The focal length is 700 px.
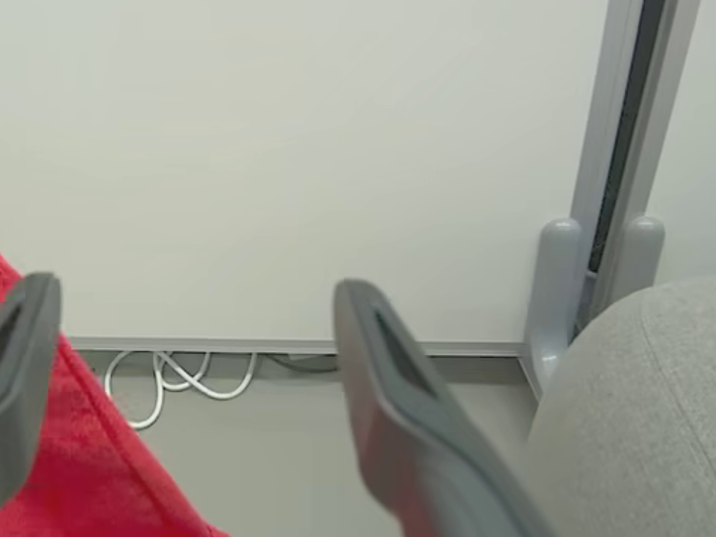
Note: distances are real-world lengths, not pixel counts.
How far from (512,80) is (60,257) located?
524mm

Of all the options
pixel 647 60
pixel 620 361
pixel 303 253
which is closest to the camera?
pixel 620 361

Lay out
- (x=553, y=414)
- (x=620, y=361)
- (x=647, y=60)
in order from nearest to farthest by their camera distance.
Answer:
(x=620, y=361)
(x=553, y=414)
(x=647, y=60)

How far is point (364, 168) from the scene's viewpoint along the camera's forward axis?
73.9 cm

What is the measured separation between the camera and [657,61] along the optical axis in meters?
0.701

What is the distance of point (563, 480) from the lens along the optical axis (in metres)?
0.476

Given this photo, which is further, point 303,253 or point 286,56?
point 303,253

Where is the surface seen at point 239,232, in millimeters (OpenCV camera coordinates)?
(-134, -41, 770)

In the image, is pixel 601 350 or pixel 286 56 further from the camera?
pixel 286 56

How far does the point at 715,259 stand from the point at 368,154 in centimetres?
38.4

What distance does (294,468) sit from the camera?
0.784 meters

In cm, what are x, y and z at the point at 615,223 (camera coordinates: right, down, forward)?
(26.2, -4.7, 79.5)

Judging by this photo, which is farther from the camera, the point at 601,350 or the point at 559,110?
the point at 559,110

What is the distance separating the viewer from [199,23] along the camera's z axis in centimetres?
64.9

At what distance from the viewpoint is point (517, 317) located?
0.851 metres

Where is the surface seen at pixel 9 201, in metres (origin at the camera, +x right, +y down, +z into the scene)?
(-0.397, -0.078, 0.732)

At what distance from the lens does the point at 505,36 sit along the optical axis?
67.7 cm

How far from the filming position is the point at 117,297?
0.810 meters

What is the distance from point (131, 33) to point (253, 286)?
1.034 feet

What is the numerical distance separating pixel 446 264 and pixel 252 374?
0.291 m

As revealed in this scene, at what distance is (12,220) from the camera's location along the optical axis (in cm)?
74.6

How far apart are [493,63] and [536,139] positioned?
3.63 inches

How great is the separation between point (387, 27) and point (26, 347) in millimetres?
633
